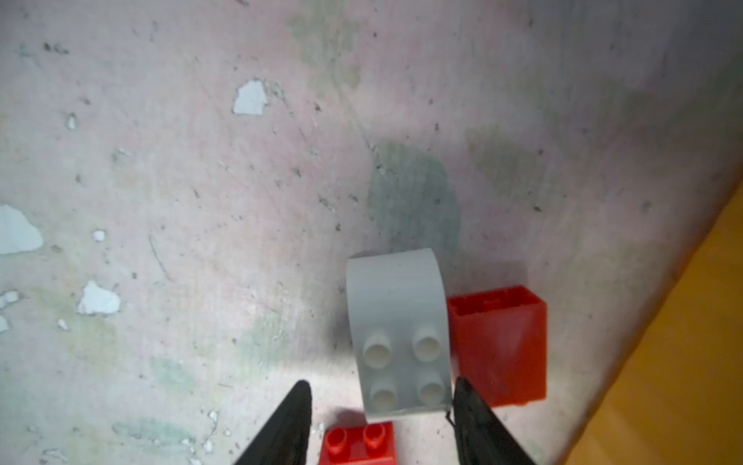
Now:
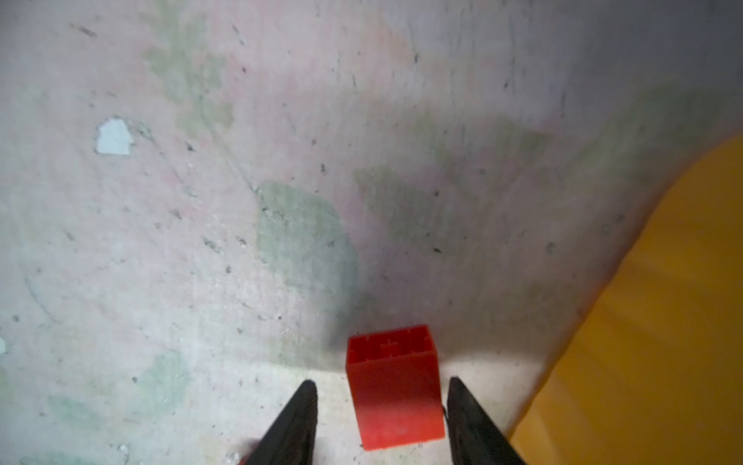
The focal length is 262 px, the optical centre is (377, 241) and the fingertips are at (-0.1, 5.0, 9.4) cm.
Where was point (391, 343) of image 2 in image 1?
[492, 300]
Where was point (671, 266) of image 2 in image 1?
out of view
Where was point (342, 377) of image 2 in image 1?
[441, 335]
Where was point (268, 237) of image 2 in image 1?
[379, 195]
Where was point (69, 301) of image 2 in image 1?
[185, 258]
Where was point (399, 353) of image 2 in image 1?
[501, 309]
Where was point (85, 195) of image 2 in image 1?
[216, 153]
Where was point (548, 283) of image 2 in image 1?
[642, 244]
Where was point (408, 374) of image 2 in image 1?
[515, 327]
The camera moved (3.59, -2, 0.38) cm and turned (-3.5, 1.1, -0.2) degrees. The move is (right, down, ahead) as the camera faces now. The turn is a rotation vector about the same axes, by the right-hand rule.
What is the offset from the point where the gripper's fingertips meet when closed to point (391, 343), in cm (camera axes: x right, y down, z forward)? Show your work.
Match in image 1: (492, 300)
Lens distortion: small
Corrected for the turn = (492, 300) rotated by (3.5, -1.1, 0.2) degrees = (485, 283)
Parallax in x = 485 - 391 = 94 px
Pixels from centre = 485 - 377 = 108 px
Depth = (focal length * move right - pixels from centre * move ahead) / parallax = (262 * 3.59 - 108 * 0.38) / 94 = (940.58 - 41.04) / 94 = 899.54 / 94 = 9.6 cm
Right of the camera: about 0.5 cm
Down from the camera: about 3.4 cm
From the fingertips = (right, down, depth) - fingertips = (0.5, 3.4, 9.6) - (-0.1, 5.0, 9.4) = (0.6, -1.6, 0.2) cm
Between the fingers? maybe
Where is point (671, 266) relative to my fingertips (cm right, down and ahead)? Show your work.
Match in image 1: out of view, so can't triangulate
Depth: about 7.4 cm
Right of the camera = (x - centre x) * depth / focal length = (671 - 377) * 7.4 / 262 = 8.3 cm
Down from the camera = (y - centre y) * depth / focal length = (266 - 241) * 7.4 / 262 = 0.7 cm
From the fingertips = (right, down, depth) - fingertips = (8.3, 0.7, 7.4) - (-0.1, 5.0, 9.4) = (8.4, -4.3, -2.0) cm
Between the fingers? no
